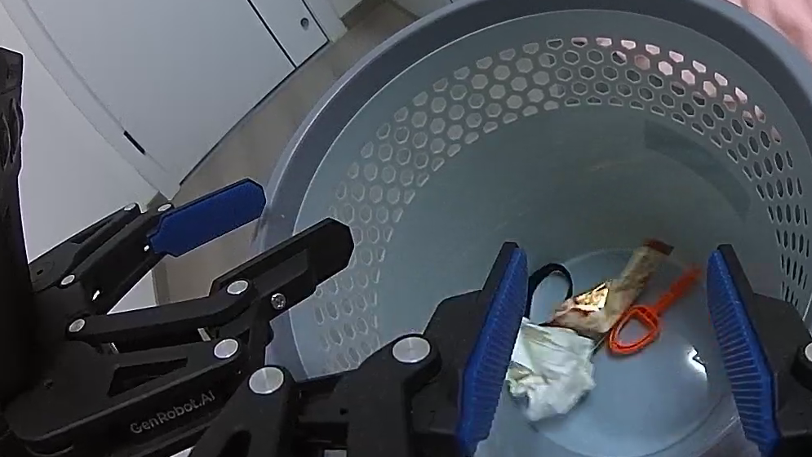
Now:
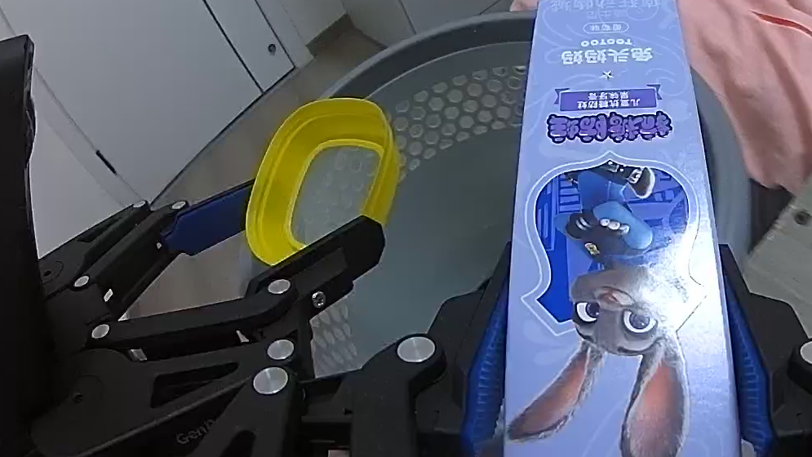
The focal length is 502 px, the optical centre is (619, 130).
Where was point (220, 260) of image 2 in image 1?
[251, 239]
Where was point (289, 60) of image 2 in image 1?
[322, 34]
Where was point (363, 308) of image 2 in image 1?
[396, 314]
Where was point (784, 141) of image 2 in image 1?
out of view
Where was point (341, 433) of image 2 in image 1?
on the gripper
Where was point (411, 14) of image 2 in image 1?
out of view
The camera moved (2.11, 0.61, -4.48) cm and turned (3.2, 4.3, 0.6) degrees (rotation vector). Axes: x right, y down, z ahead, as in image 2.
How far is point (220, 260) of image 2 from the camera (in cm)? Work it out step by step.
In image 1: (251, 239)
Lens distortion: too large to triangulate
Estimated depth: about 99.0 cm
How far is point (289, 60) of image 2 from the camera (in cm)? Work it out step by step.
In image 1: (322, 34)
Lens distortion: too large to triangulate
Estimated depth: about 150.2 cm
